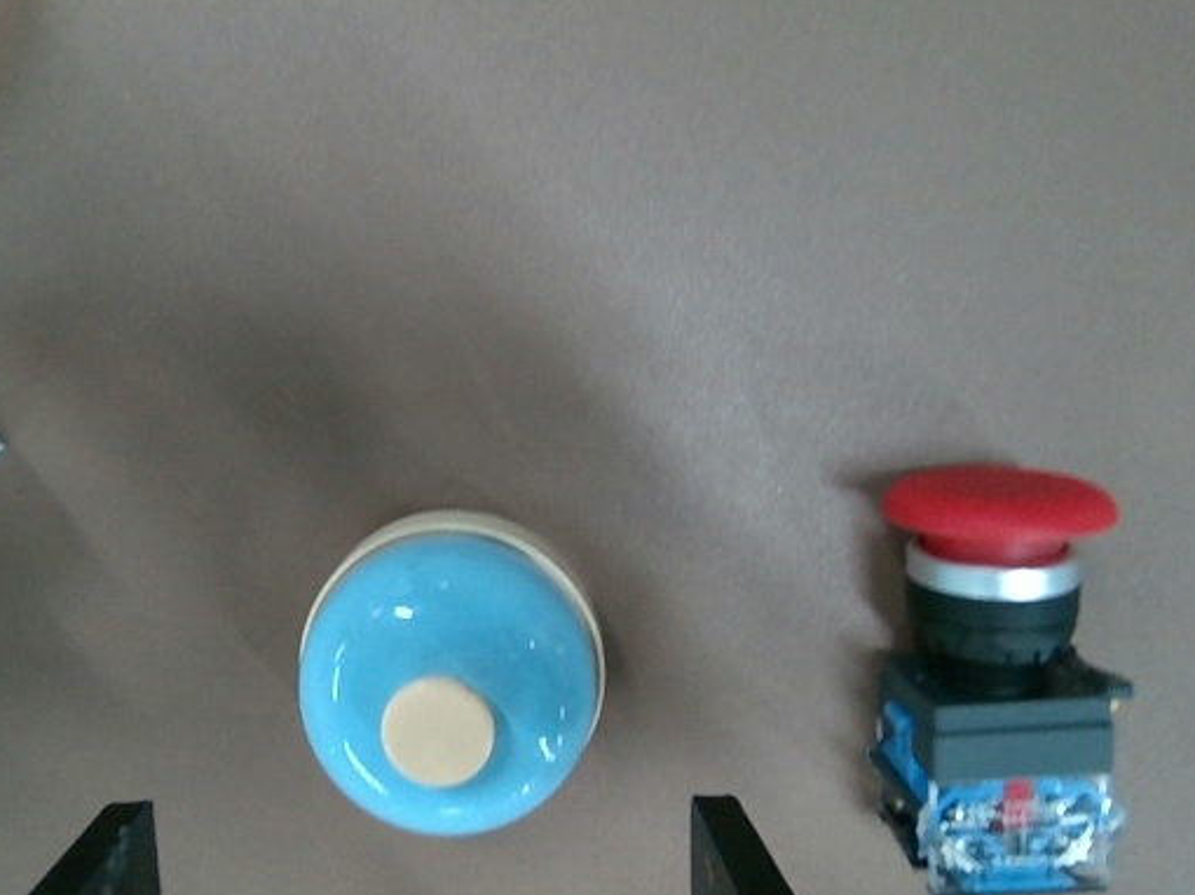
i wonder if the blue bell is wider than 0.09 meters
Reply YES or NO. NO.
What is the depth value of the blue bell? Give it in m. 0.160 meters.
